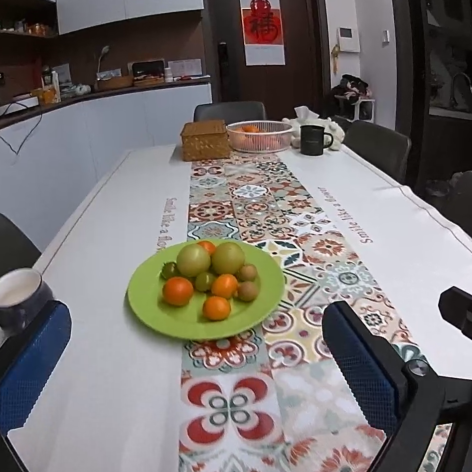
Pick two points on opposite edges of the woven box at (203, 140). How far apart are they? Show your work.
Physical size ≈ 15.1 cm
Edge pixels: (182, 142), (227, 138)
Apparent size = √((227 - 182)² + (142 - 138)²) = 45 px
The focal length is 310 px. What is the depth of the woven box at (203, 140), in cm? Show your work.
Distance = focal length · physical size / apparent size = 310 · 15.1 / 45 = 104.0 cm
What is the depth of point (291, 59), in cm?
220.7
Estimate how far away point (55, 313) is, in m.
0.099
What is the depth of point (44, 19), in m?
1.745
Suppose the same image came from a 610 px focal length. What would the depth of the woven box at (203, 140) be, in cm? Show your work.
Distance = focal length · physical size / apparent size = 610 · 15.1 / 45 = 204.7 cm
